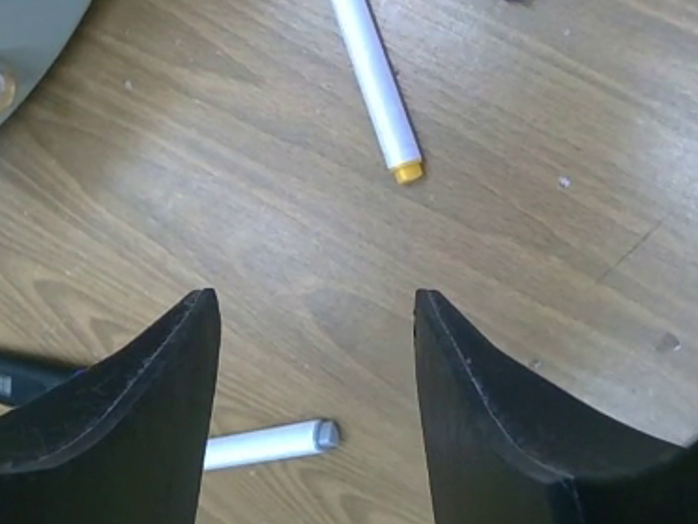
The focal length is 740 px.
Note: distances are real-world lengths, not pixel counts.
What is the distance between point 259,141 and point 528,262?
0.385 feet

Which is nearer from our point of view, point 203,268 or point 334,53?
point 334,53

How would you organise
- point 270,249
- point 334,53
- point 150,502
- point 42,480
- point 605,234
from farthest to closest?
point 270,249 → point 334,53 → point 605,234 → point 150,502 → point 42,480

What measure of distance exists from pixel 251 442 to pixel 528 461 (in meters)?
0.260

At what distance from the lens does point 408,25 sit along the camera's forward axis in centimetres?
27.1

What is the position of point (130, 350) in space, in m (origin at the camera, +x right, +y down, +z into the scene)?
(-0.033, 0.013, 0.112)

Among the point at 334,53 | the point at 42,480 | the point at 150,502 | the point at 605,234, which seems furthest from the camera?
the point at 334,53

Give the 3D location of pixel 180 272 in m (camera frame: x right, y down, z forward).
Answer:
(-0.073, 0.004, 0.320)

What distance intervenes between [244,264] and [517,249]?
113mm

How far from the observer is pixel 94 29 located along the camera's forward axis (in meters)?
0.315

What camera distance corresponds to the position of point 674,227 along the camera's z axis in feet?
0.831

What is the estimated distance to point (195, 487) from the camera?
0.127 metres

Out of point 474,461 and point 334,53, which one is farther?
point 334,53

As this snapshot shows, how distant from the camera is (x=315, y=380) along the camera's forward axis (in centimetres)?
30.7

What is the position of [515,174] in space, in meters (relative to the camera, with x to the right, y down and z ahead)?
(0.061, -0.032, 0.268)

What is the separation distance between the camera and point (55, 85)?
1.071ft

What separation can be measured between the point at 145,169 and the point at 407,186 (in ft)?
0.386

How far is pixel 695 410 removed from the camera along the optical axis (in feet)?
0.856

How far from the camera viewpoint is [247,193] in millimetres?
304

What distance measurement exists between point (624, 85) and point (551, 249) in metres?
0.063

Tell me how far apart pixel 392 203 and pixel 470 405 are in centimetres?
19.9

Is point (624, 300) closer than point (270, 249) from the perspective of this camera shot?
Yes

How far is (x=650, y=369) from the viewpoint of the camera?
0.263 metres
